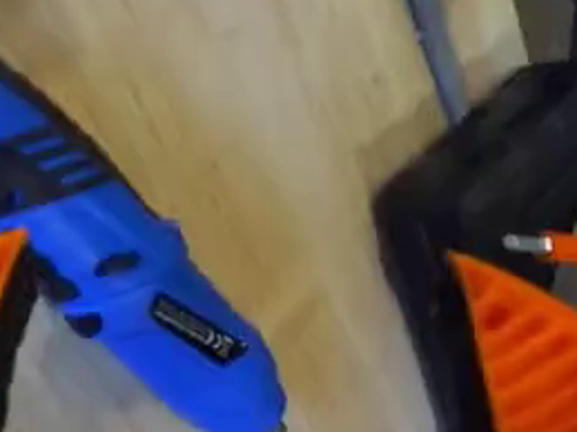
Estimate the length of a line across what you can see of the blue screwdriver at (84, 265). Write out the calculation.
Actual size ≈ 4.6 cm
Endpoints: (51, 301), (142, 203)
Apparent size = √((142 - 51)² + (301 - 203)²) = 134 px
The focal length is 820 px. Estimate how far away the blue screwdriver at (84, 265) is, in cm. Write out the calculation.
Distance from the camera = focal length × actual size / apparent size = 820 × 4.6 / 134 = 28.1 cm
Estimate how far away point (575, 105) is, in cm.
44.3
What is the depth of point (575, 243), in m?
0.382
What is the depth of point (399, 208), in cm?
41.2
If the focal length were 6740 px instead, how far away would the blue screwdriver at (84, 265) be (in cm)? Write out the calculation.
Distance from the camera = focal length × actual size / apparent size = 6740 × 4.6 / 134 = 231.4 cm
